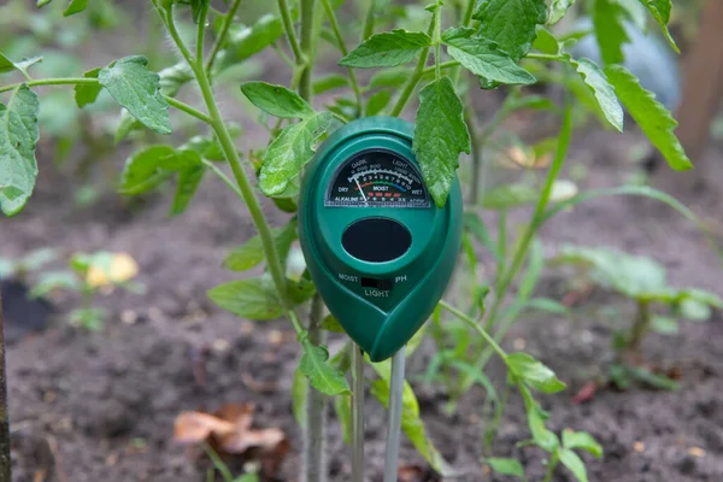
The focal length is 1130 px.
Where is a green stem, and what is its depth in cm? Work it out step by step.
Pixel: (415, 75)
Endpoints: (397, 116), (435, 18)
Span in the image = √((435 − 397)² + (116 − 18)²) = 105 px
True span ≈ 4.3 cm
Distance = focal length × true span ÷ span in the image = 1130 × 4.3 ÷ 105 = 46.3 cm
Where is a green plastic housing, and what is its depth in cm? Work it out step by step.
Pixel: (405, 271)
Endpoints: (352, 122), (395, 351)
Span in the image = √((395 − 352)² + (351 − 122)²) = 233 px
True span ≈ 9.1 cm
Distance = focal length × true span ÷ span in the image = 1130 × 9.1 ÷ 233 = 44.1 cm
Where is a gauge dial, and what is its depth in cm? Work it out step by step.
Pixel: (377, 182)
Endpoints: (333, 182), (423, 184)
Span in the image = √((423 − 333)² + (184 − 182)²) = 90 px
True span ≈ 3.5 cm
Distance = focal length × true span ÷ span in the image = 1130 × 3.5 ÷ 90 = 43.9 cm
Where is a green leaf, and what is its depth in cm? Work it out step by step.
Pixel: (440, 136)
Endpoints: (439, 206), (440, 78)
Span in the image = √((440 − 439)² + (206 − 78)²) = 128 px
True span ≈ 4.7 cm
Distance = focal length × true span ÷ span in the image = 1130 × 4.7 ÷ 128 = 41.5 cm
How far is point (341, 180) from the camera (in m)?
0.44
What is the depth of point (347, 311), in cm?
44.6
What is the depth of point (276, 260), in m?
0.49
